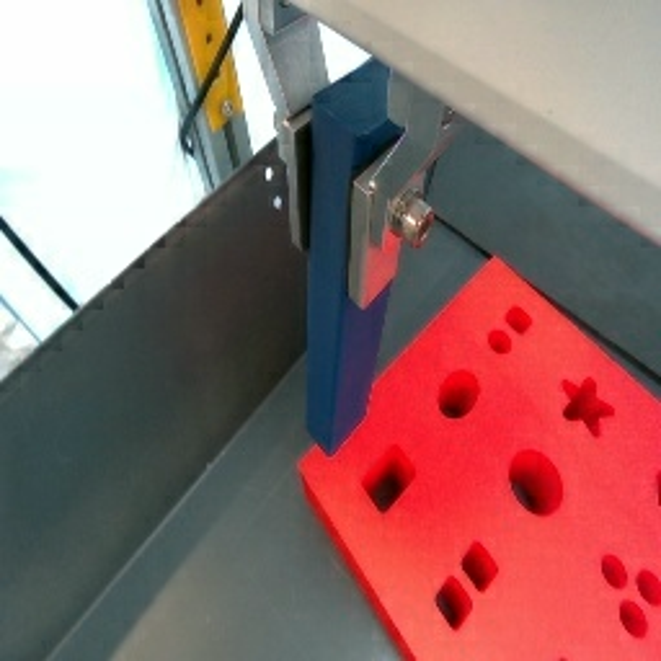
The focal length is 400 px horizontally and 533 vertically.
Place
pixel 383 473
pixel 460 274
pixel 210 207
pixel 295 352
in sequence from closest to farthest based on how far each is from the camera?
1. pixel 210 207
2. pixel 383 473
3. pixel 295 352
4. pixel 460 274

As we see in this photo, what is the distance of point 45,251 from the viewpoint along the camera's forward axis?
0.289m

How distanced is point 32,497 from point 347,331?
0.743 feet

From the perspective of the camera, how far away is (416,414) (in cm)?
30.6

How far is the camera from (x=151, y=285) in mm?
271

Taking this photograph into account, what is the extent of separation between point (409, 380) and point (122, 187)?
0.839 ft

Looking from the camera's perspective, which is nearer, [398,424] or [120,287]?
[120,287]

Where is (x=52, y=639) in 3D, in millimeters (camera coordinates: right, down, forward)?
(-197, 169, 291)

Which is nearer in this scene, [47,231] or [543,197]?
[47,231]

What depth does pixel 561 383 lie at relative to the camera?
311 millimetres

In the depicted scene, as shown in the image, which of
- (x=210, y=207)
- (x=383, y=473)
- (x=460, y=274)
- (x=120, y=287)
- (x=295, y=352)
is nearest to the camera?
(x=120, y=287)

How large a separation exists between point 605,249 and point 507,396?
16.4cm

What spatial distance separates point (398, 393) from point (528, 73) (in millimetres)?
262

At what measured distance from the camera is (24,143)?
0.268 metres

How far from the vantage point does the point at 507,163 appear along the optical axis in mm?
411

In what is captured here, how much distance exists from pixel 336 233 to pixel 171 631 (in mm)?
273

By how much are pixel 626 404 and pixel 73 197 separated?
0.428 meters

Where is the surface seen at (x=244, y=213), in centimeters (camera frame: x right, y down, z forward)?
(-6.0, -6.7, 30.5)

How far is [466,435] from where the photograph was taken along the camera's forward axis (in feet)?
0.972

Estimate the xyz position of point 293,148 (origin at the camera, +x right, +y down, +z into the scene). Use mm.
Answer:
(-10, -45, 132)

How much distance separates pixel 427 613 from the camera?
0.248 m

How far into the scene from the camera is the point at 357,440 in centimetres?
30.0

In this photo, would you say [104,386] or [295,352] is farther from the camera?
[295,352]
